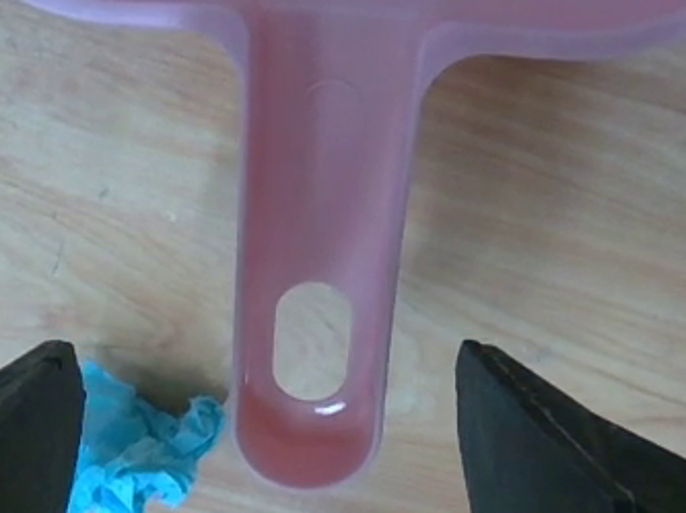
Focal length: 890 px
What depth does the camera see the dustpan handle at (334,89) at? 130 mm
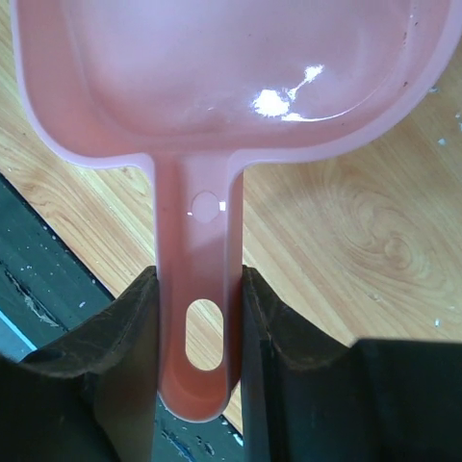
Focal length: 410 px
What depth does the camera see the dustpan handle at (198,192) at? 123 mm
